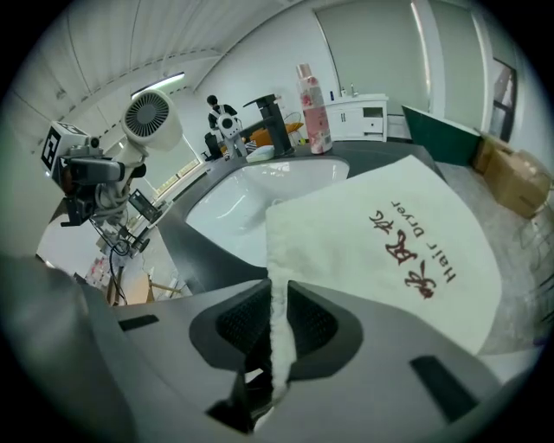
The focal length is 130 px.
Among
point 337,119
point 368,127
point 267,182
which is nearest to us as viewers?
point 267,182

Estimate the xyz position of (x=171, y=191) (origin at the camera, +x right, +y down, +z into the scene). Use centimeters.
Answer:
(-349.9, -89.1, 351.1)

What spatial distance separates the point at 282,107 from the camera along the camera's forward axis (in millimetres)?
2170

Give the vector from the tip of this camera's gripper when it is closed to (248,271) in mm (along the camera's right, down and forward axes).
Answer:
(-32, 15, 53)

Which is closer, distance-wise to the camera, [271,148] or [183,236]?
[183,236]

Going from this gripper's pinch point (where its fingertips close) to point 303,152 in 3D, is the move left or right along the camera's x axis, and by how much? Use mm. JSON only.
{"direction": "right", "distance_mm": 76}

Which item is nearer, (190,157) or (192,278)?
(192,278)

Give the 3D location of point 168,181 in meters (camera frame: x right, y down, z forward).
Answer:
(-3.580, -1.219, 3.390)

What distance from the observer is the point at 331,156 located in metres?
0.281

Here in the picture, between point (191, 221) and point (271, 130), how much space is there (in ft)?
1.157

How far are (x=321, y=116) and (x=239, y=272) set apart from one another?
1.148 feet

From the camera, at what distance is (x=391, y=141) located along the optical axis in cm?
163.7

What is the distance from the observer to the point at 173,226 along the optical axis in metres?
0.334

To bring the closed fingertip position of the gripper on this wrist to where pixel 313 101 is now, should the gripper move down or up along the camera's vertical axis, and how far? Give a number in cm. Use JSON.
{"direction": "up", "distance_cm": 30.6}

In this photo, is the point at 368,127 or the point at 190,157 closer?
the point at 368,127

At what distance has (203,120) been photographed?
3.420 meters

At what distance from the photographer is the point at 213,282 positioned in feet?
0.535

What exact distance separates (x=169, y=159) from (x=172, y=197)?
1239 mm

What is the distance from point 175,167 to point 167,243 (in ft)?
15.500

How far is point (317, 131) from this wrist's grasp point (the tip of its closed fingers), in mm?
318

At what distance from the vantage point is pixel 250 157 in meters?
0.441

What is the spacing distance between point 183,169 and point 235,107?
2562 millimetres

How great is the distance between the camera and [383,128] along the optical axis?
132.2cm

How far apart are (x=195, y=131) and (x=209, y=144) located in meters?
0.684

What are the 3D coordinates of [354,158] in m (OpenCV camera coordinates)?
(0.162, -0.130, 0.244)

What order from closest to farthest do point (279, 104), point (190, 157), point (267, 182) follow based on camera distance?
point (267, 182) < point (279, 104) < point (190, 157)

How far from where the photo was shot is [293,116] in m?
2.254
